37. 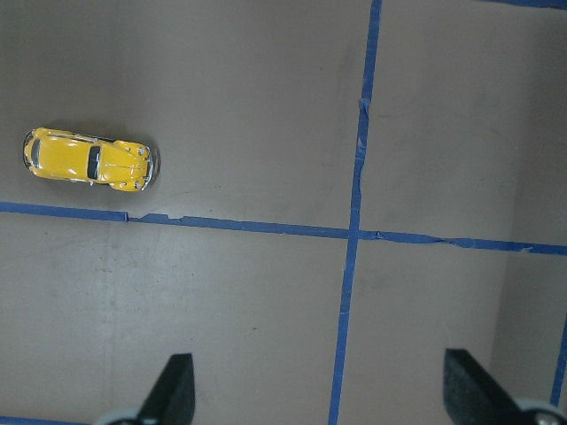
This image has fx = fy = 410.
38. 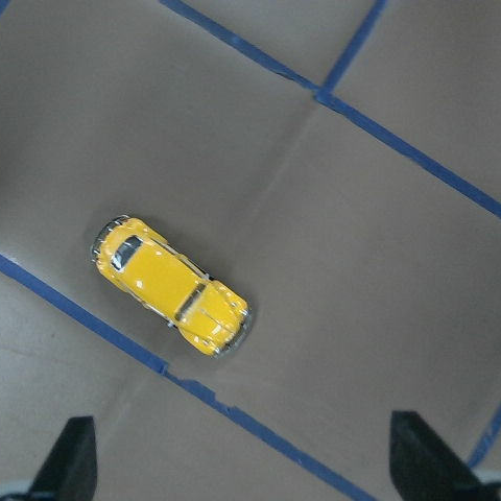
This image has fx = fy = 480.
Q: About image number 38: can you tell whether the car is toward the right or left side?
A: left
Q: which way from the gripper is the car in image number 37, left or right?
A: left
